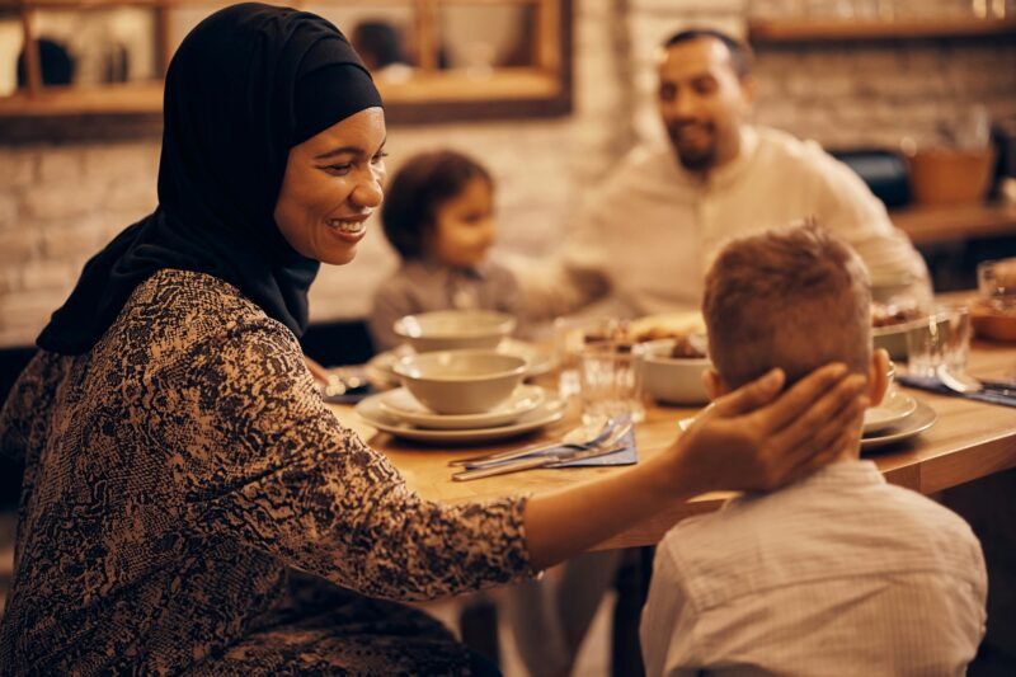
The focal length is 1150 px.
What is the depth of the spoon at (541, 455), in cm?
161.1
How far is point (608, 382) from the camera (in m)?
1.752
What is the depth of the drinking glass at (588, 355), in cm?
211.1
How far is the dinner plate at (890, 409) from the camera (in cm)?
159.4
